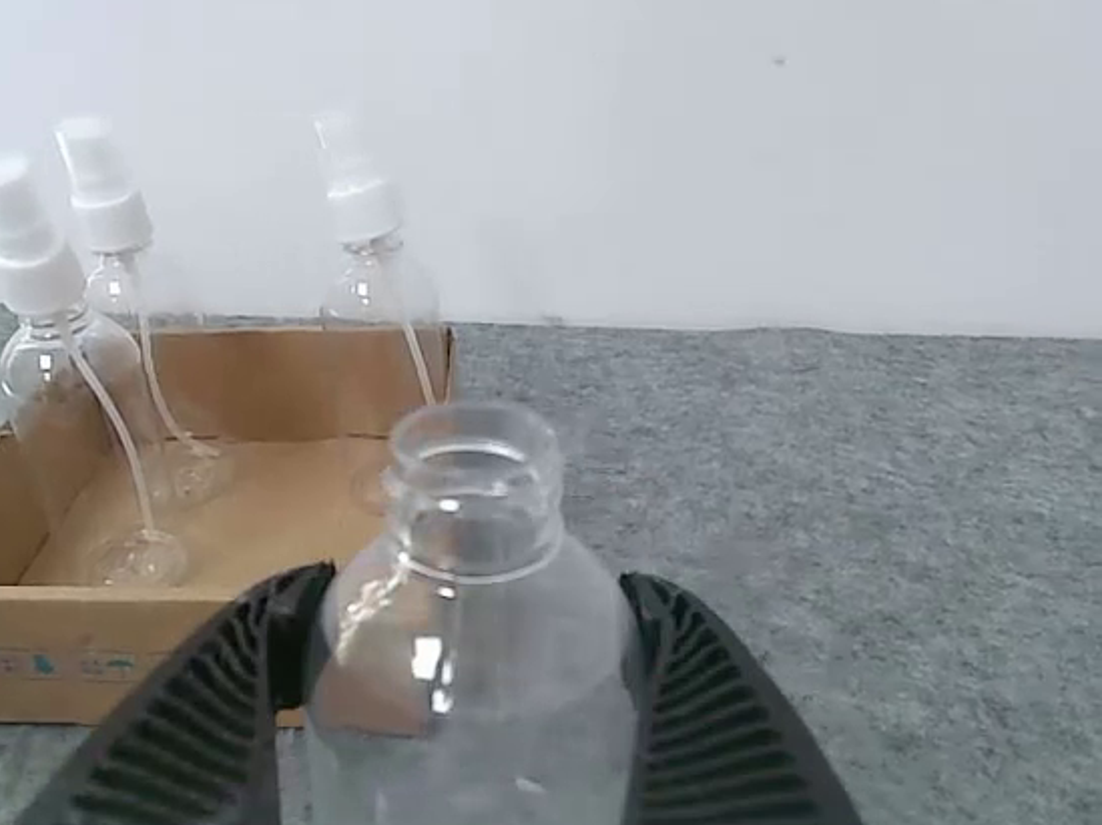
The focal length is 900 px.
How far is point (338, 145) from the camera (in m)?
0.29
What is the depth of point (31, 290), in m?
0.25
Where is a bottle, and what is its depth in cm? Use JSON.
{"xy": [470, 707], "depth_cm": 11.1}
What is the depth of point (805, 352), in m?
0.45
